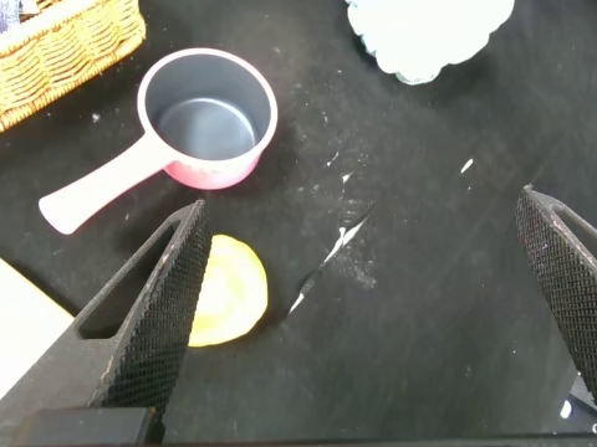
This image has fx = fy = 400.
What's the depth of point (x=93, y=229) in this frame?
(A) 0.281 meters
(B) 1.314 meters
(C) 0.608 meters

(A) 0.281 meters

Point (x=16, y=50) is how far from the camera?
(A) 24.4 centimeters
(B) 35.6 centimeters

(A) 24.4 centimeters

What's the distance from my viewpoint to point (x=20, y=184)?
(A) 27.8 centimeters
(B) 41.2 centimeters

(A) 27.8 centimeters

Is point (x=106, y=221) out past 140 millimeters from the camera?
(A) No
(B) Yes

(B) Yes

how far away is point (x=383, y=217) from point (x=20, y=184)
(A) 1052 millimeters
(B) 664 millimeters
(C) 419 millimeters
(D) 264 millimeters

(D) 264 millimeters

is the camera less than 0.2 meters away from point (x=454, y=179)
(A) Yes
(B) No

(B) No

